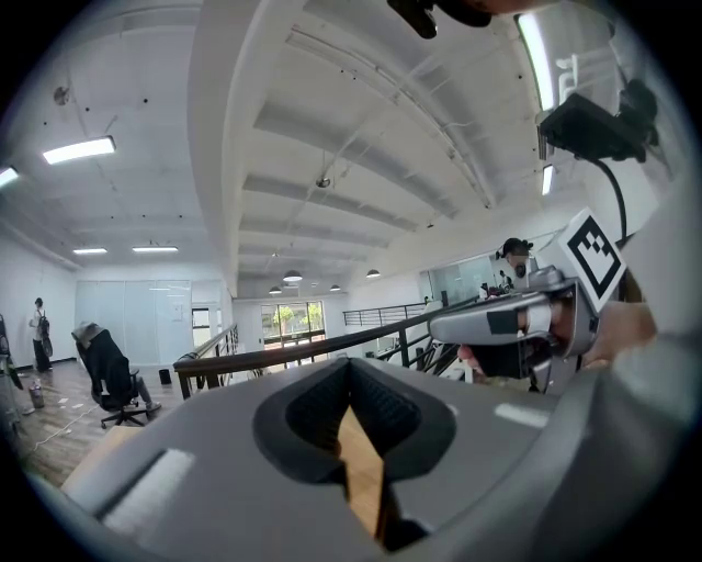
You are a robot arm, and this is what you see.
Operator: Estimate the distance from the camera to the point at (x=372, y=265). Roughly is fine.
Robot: 664 cm
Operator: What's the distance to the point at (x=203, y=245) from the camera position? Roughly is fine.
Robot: 371 cm
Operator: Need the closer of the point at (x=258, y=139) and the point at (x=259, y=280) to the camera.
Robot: The point at (x=258, y=139)
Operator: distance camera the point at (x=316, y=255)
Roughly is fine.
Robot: 576 cm
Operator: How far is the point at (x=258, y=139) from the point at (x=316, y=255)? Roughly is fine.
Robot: 417 cm
